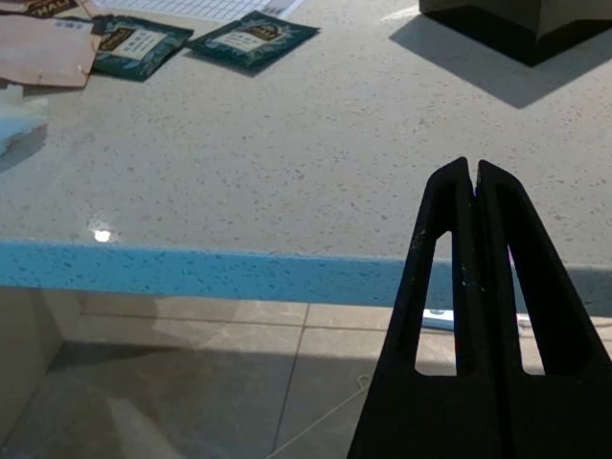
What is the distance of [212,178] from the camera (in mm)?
408

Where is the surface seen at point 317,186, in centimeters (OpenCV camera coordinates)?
(0.8, -2.6, 38.9)

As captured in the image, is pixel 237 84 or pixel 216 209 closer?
pixel 216 209

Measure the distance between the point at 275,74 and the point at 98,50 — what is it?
0.486ft

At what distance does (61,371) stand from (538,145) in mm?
1273

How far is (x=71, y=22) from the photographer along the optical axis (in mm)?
551

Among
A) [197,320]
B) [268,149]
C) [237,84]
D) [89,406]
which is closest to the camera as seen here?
[268,149]

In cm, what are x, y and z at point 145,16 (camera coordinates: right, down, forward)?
(-14.3, -19.3, 59.4)

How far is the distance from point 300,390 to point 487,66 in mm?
952

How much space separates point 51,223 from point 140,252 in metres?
0.061

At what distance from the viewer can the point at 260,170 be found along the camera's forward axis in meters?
0.409

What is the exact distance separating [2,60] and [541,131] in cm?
40.4

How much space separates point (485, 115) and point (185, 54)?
256 millimetres

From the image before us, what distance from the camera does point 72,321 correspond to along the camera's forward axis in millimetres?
1492

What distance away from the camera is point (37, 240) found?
0.387 meters

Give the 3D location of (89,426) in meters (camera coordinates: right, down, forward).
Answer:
(-0.417, 0.388, 1.320)

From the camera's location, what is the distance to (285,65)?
505 mm

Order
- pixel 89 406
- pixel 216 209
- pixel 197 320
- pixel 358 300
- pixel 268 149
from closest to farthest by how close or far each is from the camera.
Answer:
pixel 358 300 → pixel 216 209 → pixel 268 149 → pixel 89 406 → pixel 197 320

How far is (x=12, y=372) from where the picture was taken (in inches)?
52.31

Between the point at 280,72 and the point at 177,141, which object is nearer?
the point at 177,141

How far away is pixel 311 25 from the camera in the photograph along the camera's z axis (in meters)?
0.553

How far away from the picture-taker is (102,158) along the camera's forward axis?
436mm
